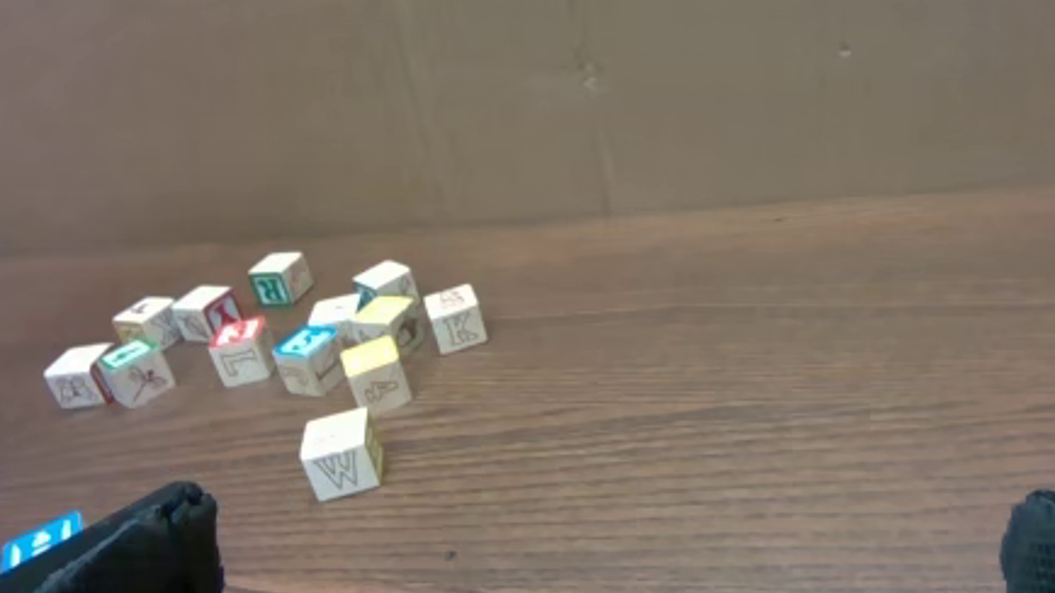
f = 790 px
Query: I'd like to know the distance between the whitish wooden cube at pixel [341, 450] and the pale picture cube at pixel [239, 343].
Result: 160 mm
Query: Does the pale picture cube at pixel [239, 343] measure less than 55 mm from side to side?
Result: yes
Query: Checking: how far is the whitish wooden cube at pixel [341, 450] from my camera right now?
Result: 379 mm
